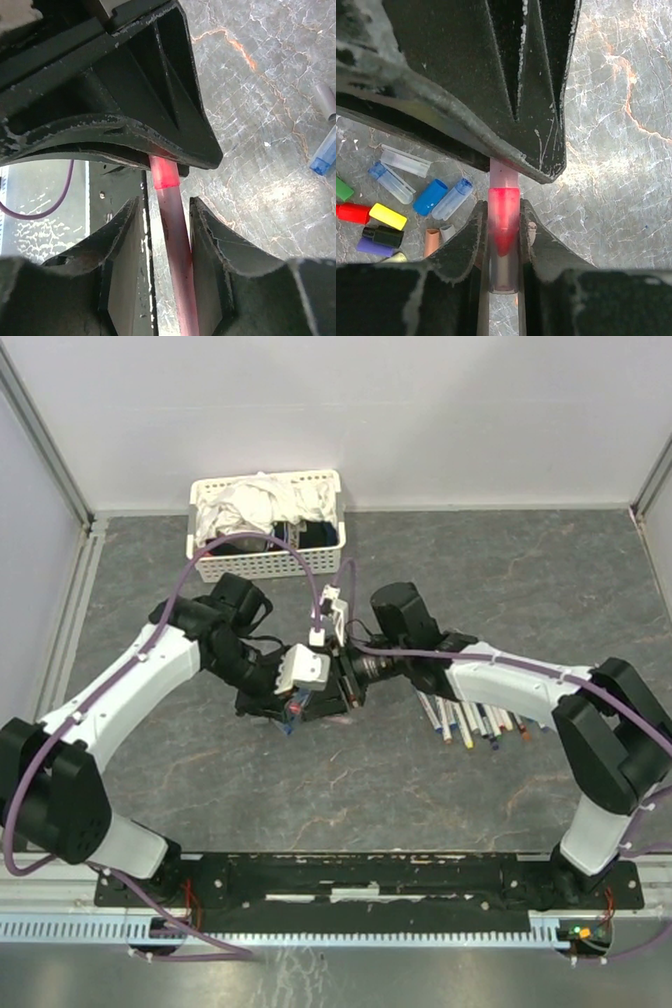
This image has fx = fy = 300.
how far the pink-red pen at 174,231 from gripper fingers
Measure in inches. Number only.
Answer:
0.7
